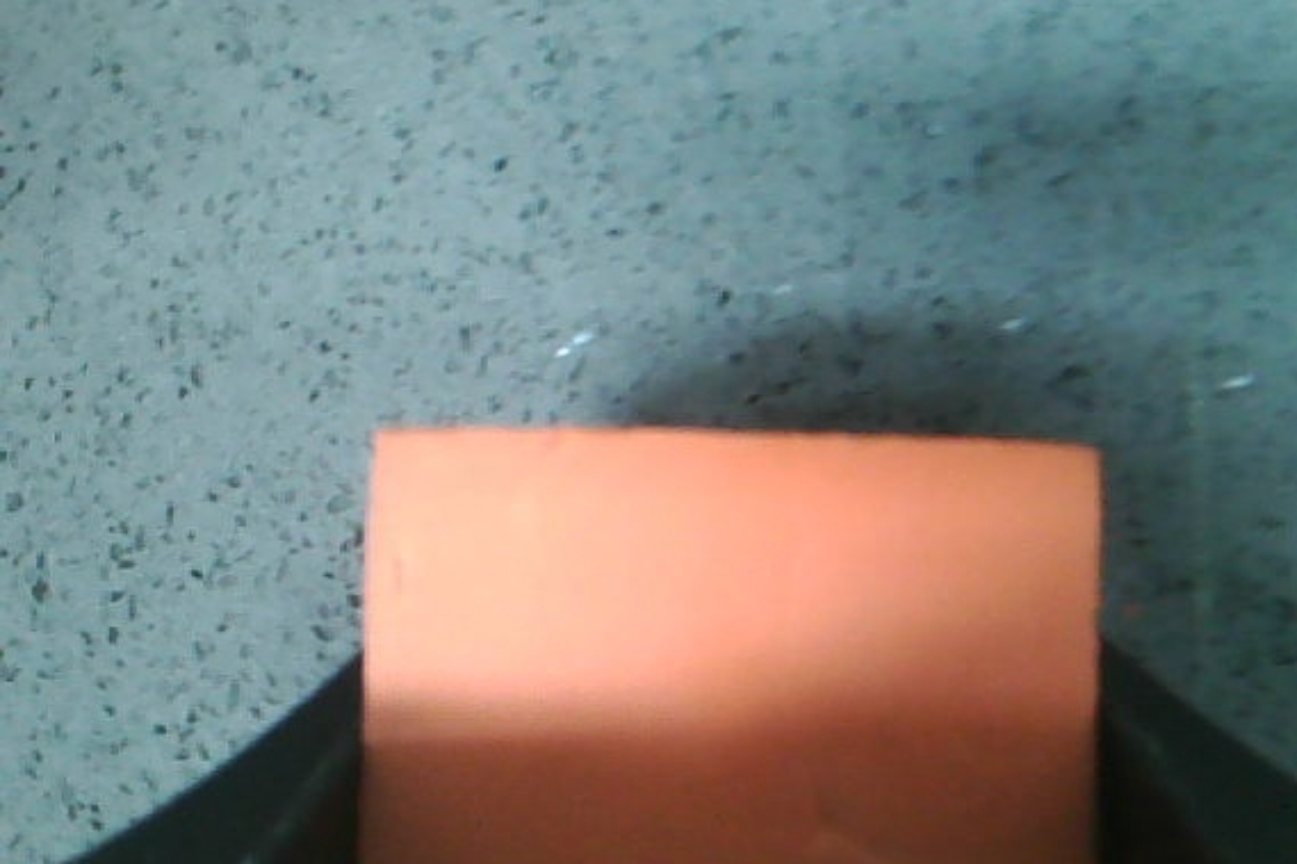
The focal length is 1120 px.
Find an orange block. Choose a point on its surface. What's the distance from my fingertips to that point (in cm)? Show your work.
Where the fingertips would meet: pixel (750, 676), depth ≈ 11.7 cm
Orange block: pixel (707, 685), depth ≈ 8.9 cm
Forward = object depth - fingertip depth = 8.9 - 11.7 = -2.8 cm
Right of the fingertips ≈ -0.4 cm
Down from the fingertips ≈ -0.7 cm
Distance = √(forward² + right² + down²) = √((-2.8)² + (-0.4)² + (-0.7)²) = 2.9 cm
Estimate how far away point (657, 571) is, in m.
0.09
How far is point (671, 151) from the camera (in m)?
0.18
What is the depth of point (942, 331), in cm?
17.2
